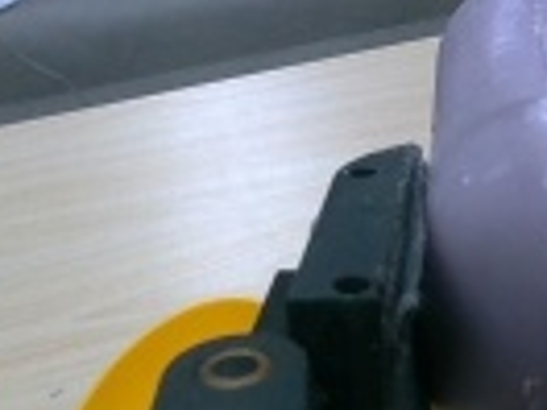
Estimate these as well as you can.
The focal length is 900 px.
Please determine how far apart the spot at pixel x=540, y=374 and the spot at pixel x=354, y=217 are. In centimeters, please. 2.4
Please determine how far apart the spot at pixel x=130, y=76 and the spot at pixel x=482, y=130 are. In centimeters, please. 232.8
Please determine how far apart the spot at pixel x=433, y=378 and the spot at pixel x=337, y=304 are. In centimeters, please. 1.9
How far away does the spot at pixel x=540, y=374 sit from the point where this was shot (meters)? 0.077
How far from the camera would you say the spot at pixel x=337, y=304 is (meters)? 0.074
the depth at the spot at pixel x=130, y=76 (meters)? 2.367
